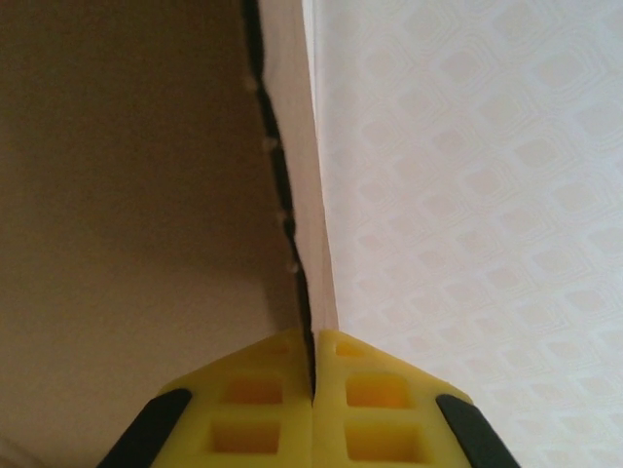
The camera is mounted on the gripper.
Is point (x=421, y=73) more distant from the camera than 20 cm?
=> Yes.
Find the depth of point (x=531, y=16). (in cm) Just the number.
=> 27.5
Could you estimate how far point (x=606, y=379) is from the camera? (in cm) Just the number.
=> 36.8
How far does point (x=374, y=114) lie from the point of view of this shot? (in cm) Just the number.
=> 37.0
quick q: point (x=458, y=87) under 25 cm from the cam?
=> No.
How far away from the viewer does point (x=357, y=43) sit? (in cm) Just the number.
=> 34.8
